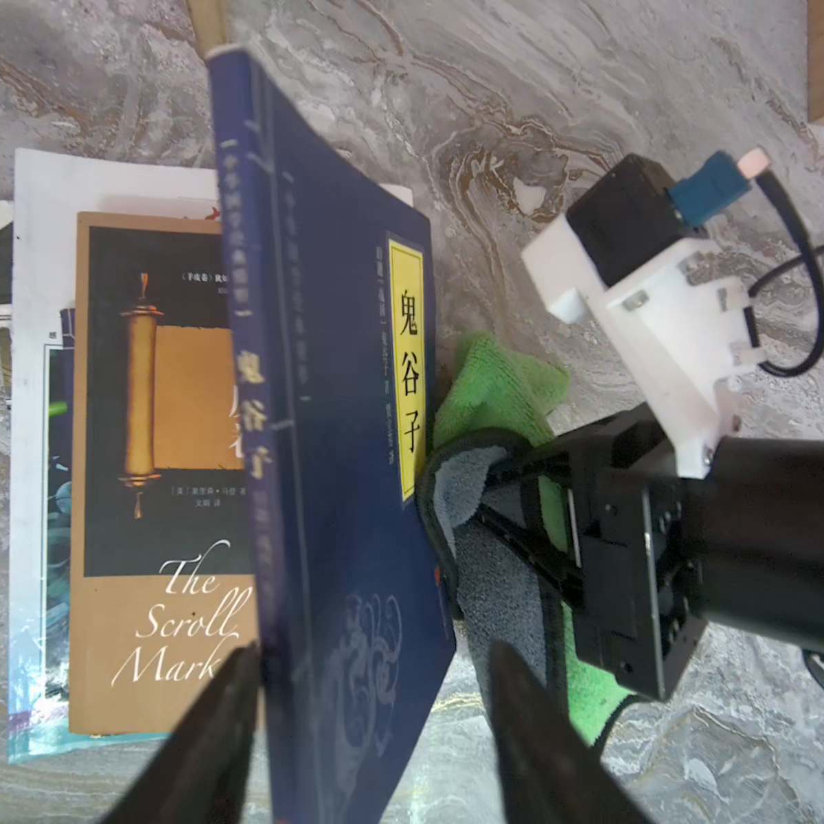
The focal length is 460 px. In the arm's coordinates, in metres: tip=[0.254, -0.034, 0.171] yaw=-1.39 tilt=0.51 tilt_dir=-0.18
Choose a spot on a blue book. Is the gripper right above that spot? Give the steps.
Blue book: at (327, 247)
Where the gripper would land: (357, 614)
Gap right in the image ≈ -0.007 m
Gap up in the image ≈ 0.089 m
Image right, in the arm's axes = (cos(yaw), sin(yaw)) = (cos(-1.39), sin(-1.39)) = (0.180, -0.984)
Image up, in the arm's axes = (-sin(yaw), cos(yaw)) = (0.984, 0.180)
Move = gap right × image right + gap up × image up = -0.007 × (0.180, -0.984) + 0.089 × (0.984, 0.180) = (0.086, 0.023) m
Goal = tip + move = (0.254, -0.034) + (0.086, 0.023) = (0.340, -0.011) m
Distance to move = √(0.086² + 0.023²) = 0.089 m
Lined up (within 0.02 m)? 0.089 ≥ 0.02, so no
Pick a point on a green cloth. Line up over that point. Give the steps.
Green cloth: at (505, 393)
Where the gripper would land: (357, 614)
Gap right in the image ≈ 0.077 m
Gap up in the image ≈ 0.055 m
Image right, in the arm's axes = (cos(yaw), sin(yaw)) = (cos(-1.39), sin(-1.39)) = (0.180, -0.984)
Image up, in the arm's axes = (-sin(yaw), cos(yaw)) = (0.984, 0.180)
Move = gap right × image right + gap up × image up = 0.077 × (0.180, -0.984) + 0.055 × (0.984, 0.180) = (0.068, -0.066) m
Goal = tip + move = (0.254, -0.034) + (0.068, -0.066) = (0.322, -0.100) m
Distance to move = √(0.068² + (-0.066)²) = 0.095 m
Lined up before the move (within 0.02 m)? 0.095 ≥ 0.02, so no
